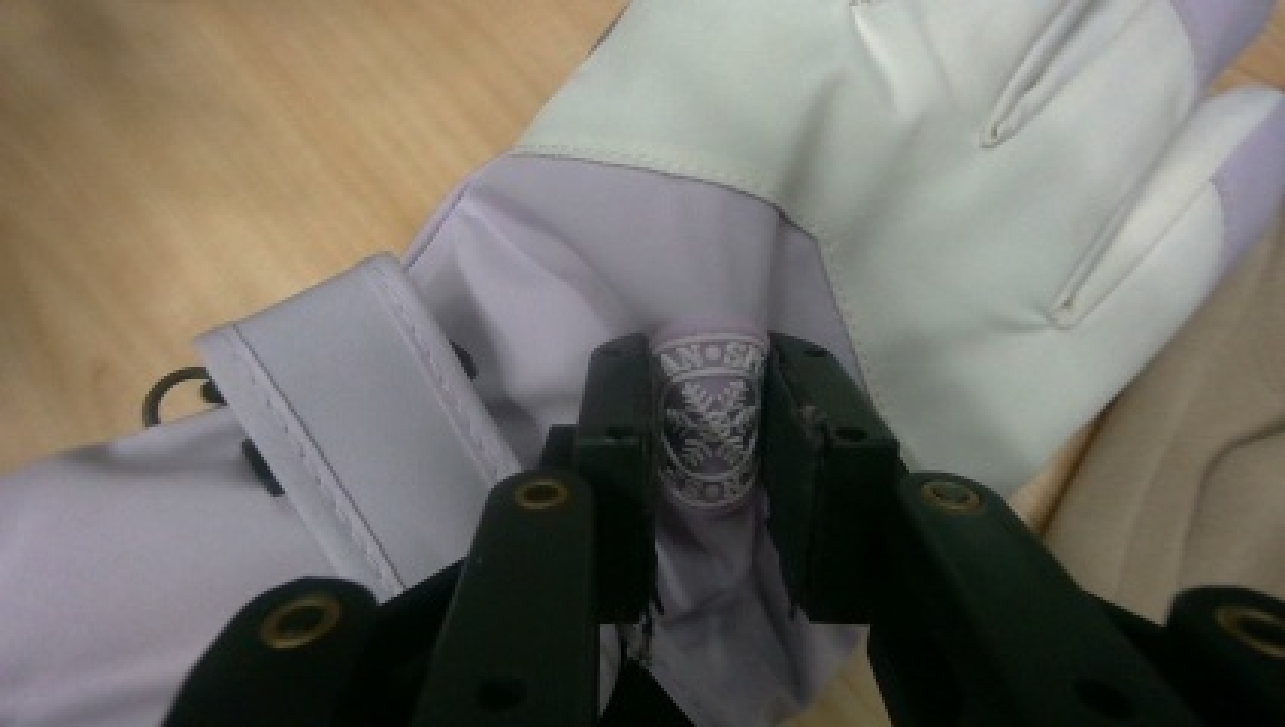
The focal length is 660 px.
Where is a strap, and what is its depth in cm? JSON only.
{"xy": [340, 380], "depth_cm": 9.8}
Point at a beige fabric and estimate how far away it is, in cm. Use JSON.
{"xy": [1165, 525], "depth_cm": 14.9}
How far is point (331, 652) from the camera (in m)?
0.053
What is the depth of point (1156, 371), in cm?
15.8
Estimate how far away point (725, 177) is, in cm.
11.9
